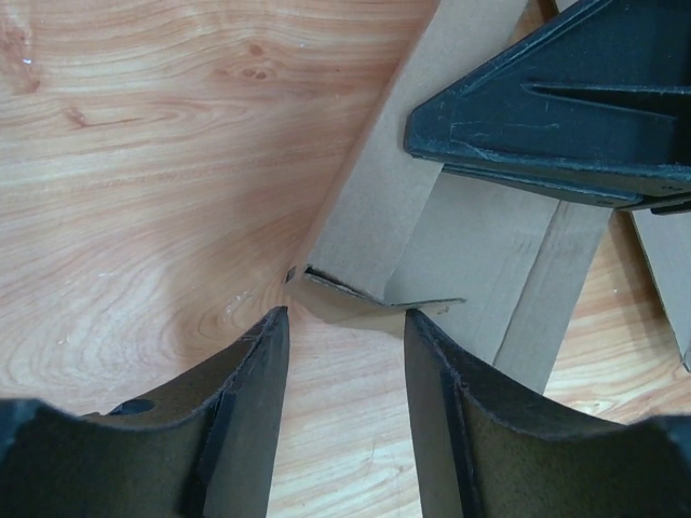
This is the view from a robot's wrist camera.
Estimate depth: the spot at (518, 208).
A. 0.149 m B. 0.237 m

B. 0.237 m

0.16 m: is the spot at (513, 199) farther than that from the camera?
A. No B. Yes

B. Yes

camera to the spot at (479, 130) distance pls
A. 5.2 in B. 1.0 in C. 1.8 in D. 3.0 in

A. 5.2 in

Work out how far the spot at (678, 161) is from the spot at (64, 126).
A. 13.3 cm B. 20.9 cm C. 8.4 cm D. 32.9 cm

B. 20.9 cm

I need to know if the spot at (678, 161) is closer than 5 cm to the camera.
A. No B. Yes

A. No

